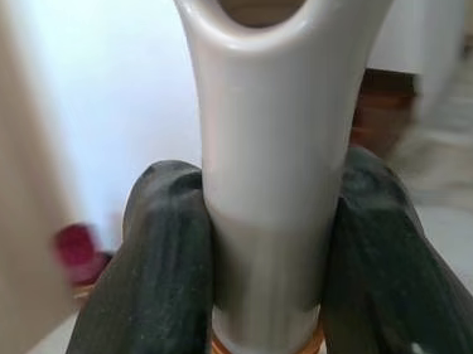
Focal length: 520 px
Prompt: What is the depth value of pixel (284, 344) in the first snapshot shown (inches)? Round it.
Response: Approx. 4 inches

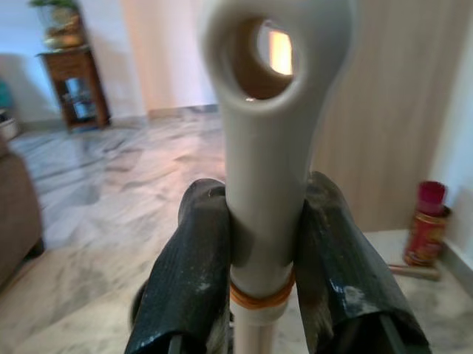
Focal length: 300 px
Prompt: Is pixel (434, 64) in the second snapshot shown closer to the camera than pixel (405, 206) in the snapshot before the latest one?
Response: No

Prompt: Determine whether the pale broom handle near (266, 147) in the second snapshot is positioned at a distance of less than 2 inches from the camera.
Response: No

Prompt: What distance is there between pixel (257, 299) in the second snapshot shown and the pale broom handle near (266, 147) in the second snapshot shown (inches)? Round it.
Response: Approx. 2 inches

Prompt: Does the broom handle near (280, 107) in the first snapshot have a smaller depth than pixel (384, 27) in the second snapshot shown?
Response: Yes

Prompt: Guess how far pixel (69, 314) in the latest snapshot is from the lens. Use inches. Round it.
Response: Approx. 40 inches

